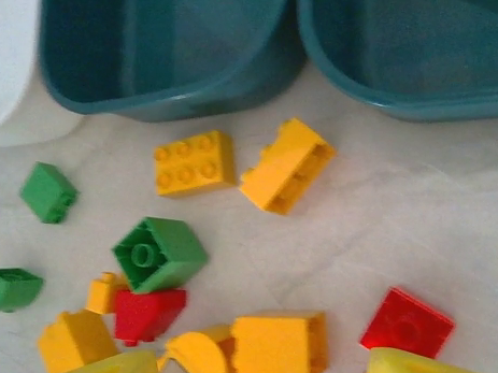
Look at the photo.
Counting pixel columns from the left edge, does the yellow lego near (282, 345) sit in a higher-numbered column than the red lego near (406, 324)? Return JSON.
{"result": "no"}
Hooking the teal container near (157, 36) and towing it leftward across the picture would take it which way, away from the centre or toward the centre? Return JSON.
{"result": "away from the centre"}
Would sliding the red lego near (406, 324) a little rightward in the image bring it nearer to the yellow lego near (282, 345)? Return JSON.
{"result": "no"}
